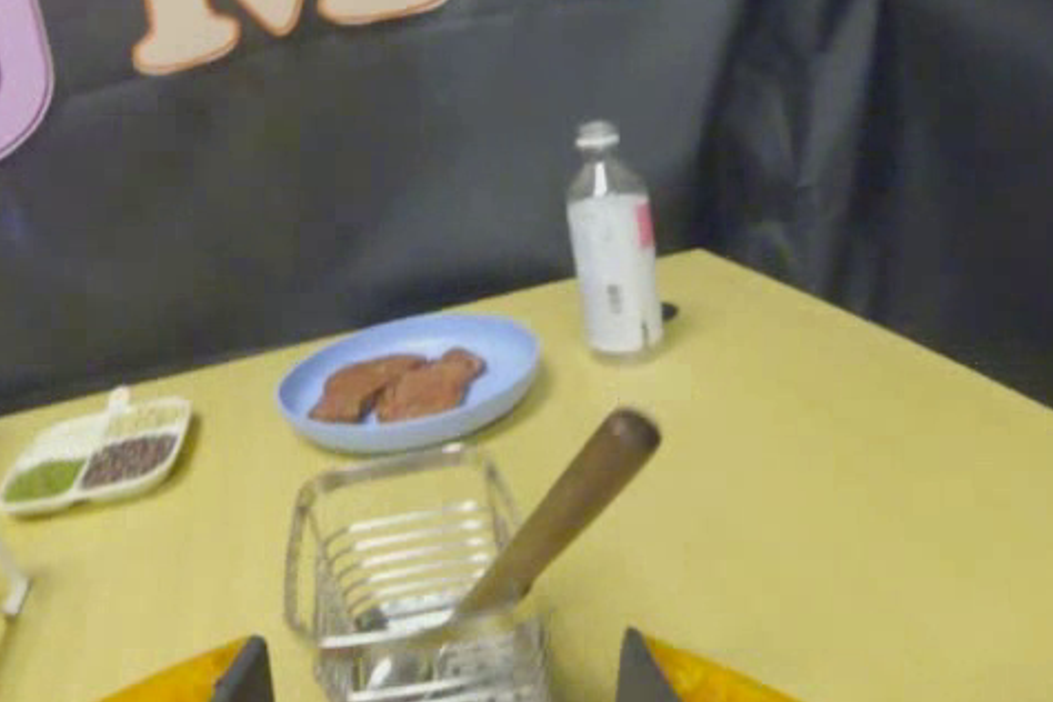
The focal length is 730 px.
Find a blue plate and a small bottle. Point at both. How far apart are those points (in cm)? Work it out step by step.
Blue plate: pixel (505, 349), depth ~ 57.6 cm
Small bottle: pixel (614, 243), depth ~ 50.8 cm
Offset across the image ~ 11.4 cm
Depth offset = 57.6 - 50.8 = 6.8 cm
Straight-line distance = sqrt(offset across the image**2 + depth offset**2) = sqrt(11.4**2 + 6.8**2) = 13.3 cm
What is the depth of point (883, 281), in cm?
88.6
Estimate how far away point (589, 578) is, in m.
0.332
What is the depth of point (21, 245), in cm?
73.8
